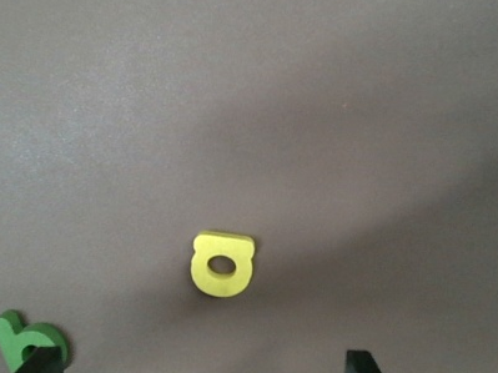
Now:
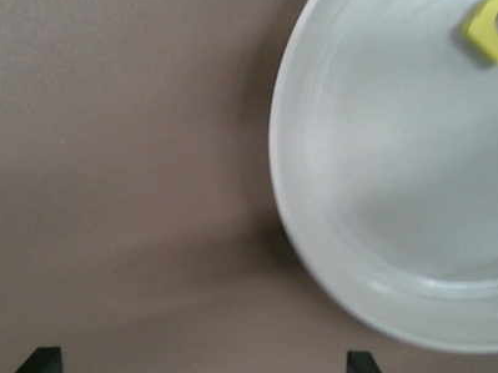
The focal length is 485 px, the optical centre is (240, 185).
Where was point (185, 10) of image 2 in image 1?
out of view
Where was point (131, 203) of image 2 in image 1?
[432, 163]
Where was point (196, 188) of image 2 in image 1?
out of view
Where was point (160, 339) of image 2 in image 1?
[480, 329]
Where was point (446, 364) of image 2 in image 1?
out of view
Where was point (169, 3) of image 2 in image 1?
out of view
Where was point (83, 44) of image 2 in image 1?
out of view
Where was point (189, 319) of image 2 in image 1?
out of view
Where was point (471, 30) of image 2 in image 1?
out of view
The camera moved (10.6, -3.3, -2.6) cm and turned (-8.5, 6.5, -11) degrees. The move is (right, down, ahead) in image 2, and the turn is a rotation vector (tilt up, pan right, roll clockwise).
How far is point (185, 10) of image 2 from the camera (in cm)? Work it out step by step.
Match in image 1: out of view, so can't triangulate
Depth by eye ≈ 19.5 cm
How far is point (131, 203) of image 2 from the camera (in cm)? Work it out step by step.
Match in image 1: (432, 163)
Lens distortion: small
Without the rotation = (432, 163) rotated by (8.5, -6.5, 11) degrees = (380, 124)
Parallax in x = 380 - 131 = 249 px
Pixels from centre = 380 - 240 = 140 px
Depth = (focal length · move right - pixels from centre · move ahead) / parallax = (485 · 10.6 - 140 · (-2.6)) / 249 = (5141 - (-364)) / 249 = 5505 / 249 = 22.1 cm
